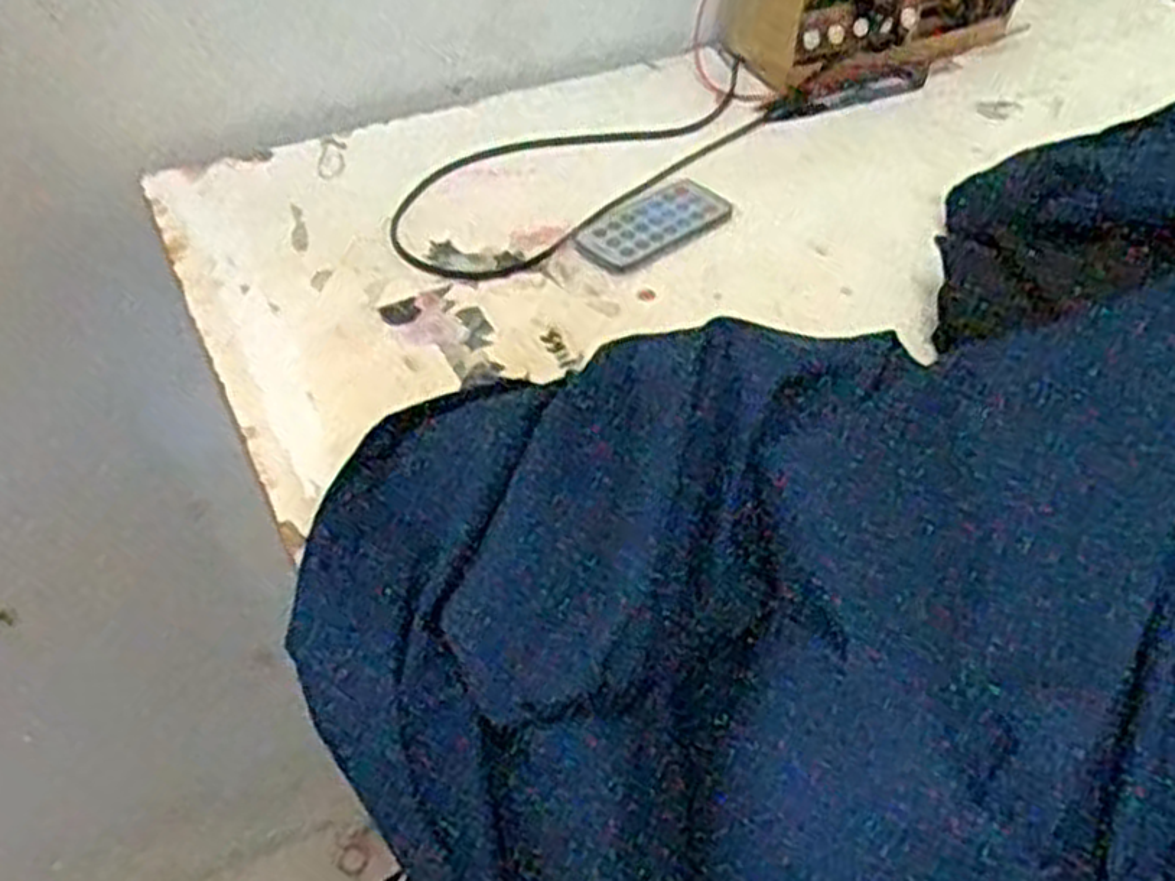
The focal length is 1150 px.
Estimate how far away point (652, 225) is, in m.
0.612
